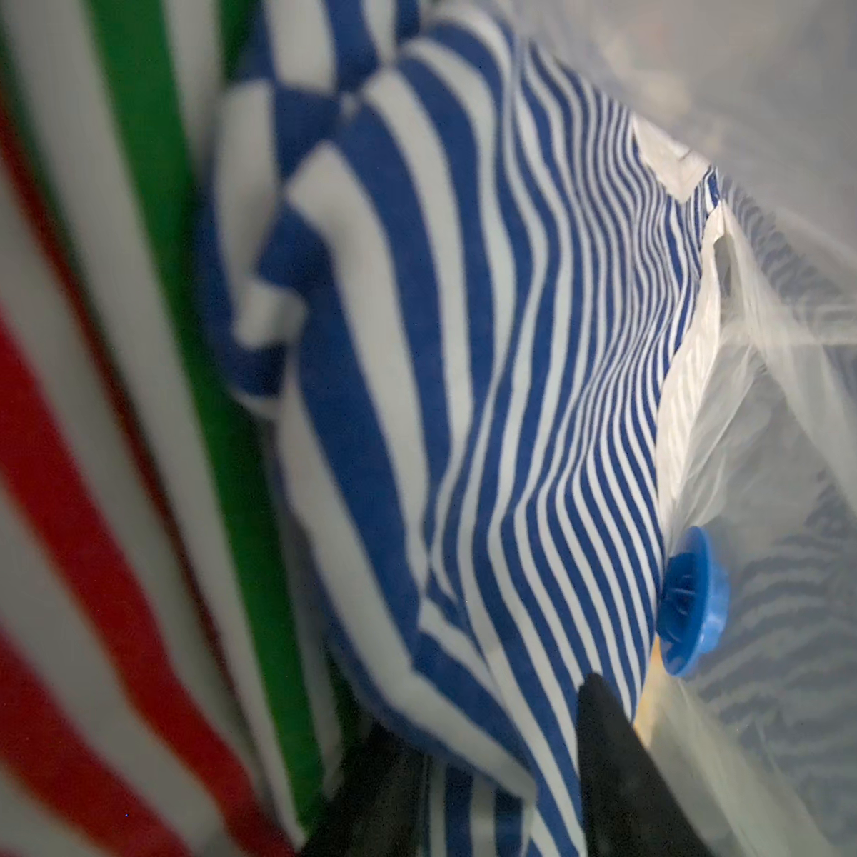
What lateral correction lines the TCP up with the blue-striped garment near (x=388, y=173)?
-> 1.4cm to the left
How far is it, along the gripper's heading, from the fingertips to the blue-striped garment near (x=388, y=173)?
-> 0.6cm
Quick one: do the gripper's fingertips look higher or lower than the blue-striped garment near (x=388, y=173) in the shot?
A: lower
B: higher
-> A
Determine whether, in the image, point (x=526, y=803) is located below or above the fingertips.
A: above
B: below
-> B
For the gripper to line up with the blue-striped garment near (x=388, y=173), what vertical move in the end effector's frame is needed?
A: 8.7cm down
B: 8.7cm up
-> B
